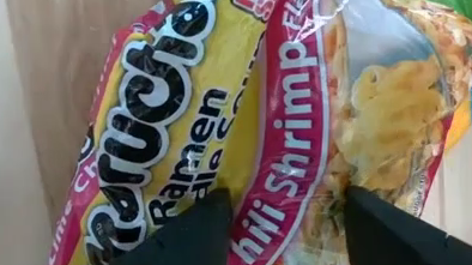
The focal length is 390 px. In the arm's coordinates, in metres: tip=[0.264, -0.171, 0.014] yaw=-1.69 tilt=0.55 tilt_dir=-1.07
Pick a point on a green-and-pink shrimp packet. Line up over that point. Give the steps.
Green-and-pink shrimp packet: pixel (255, 122)
Where the gripper would land: (282, 205)
Gap right in the picture ≈ -0.007 m
Gap up in the picture ≈ 0.023 m
Picture right, in the arm's axes = (cos(yaw), sin(yaw)) = (cos(-1.69), sin(-1.69)) = (-0.119, -0.993)
Picture up, in the arm's axes = (-sin(yaw), cos(yaw)) = (0.993, -0.119)
Move = gap right × picture right + gap up × picture up = -0.007 × (-0.119, -0.993) + 0.023 × (0.993, -0.119) = (0.024, 0.004) m
Target = tip + move = (0.264, -0.171) + (0.024, 0.004) = (0.288, -0.167) m
Distance to move = √(0.024² + 0.004²) = 0.024 m
Lined up before moving (within 0.02 m)? 0.024 ≥ 0.02, so no
